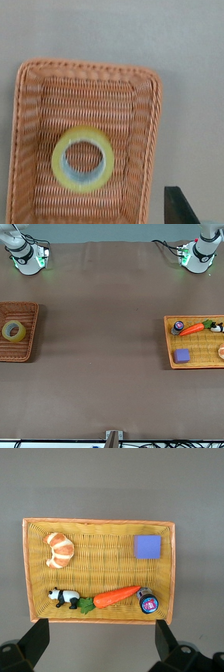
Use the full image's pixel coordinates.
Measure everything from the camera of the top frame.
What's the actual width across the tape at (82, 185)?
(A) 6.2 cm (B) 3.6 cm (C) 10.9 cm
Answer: (C) 10.9 cm
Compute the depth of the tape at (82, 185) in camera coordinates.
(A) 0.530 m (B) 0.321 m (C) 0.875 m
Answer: (A) 0.530 m
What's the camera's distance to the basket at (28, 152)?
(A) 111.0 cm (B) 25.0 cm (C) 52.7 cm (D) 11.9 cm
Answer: (C) 52.7 cm
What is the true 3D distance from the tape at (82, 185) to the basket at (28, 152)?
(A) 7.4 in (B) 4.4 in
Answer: (B) 4.4 in
